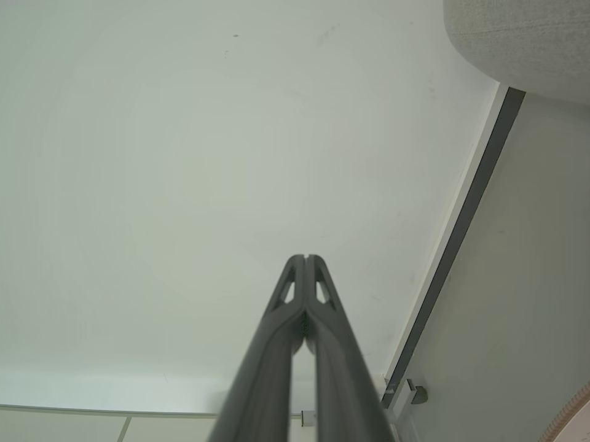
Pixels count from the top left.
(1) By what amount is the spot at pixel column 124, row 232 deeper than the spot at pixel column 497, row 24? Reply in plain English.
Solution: My estimate is 19.4in.
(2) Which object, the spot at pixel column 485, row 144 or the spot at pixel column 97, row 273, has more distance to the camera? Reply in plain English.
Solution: The spot at pixel column 97, row 273, by depth.
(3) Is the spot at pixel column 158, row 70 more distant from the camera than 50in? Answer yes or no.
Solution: no
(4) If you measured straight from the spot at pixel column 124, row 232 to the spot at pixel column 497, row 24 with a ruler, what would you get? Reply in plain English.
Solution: I'd say 31.4in.
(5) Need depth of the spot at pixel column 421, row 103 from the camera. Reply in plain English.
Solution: About 24.7in.
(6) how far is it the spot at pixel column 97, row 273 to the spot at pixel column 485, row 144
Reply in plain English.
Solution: Estimated: 39.7in.
